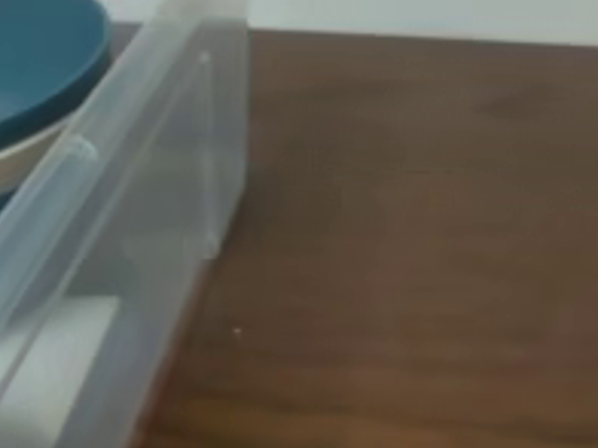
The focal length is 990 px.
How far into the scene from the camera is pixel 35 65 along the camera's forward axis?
415 mm

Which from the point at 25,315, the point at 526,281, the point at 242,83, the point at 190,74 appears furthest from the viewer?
the point at 242,83

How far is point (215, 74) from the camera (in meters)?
0.366

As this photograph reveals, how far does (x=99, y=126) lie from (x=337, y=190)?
23.5cm

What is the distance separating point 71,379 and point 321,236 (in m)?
0.189

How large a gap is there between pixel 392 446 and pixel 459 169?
0.606ft

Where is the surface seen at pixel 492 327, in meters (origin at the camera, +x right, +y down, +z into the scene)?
(0.075, 0.040, 0.377)

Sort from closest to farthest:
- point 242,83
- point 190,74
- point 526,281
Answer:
point 190,74 < point 526,281 < point 242,83

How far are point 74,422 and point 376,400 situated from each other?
11.1cm

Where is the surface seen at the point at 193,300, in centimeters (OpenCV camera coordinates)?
(-3.9, 3.0, 40.5)

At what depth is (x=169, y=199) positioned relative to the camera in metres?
0.335

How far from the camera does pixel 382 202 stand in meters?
0.456

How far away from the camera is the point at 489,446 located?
0.327 metres

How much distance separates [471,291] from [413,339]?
0.038 metres

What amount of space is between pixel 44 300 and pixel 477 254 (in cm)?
23.6

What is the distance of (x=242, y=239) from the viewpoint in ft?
1.443

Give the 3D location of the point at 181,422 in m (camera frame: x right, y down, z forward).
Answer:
(-0.038, 0.066, 0.349)

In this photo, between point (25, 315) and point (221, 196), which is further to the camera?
point (221, 196)

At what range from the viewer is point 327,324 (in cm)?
38.7

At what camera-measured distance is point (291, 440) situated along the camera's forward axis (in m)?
0.338

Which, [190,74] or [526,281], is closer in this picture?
[190,74]

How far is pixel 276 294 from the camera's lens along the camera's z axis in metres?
0.404

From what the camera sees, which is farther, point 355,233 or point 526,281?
point 355,233
